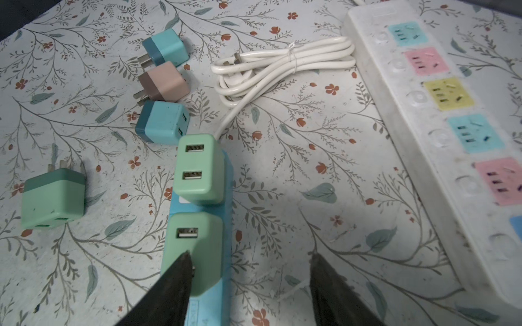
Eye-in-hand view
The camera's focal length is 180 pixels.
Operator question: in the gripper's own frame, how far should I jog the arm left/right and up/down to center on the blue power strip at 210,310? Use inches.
left: 1.1, down: 2.3
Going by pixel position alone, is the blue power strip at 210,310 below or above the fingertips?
below
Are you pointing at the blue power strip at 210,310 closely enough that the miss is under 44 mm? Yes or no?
no
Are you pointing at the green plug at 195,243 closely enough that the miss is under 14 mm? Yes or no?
no
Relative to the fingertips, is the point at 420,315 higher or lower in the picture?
lower
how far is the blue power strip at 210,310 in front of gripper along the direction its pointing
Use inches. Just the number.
0.3
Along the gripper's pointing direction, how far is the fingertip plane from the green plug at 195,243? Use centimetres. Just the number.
1.0
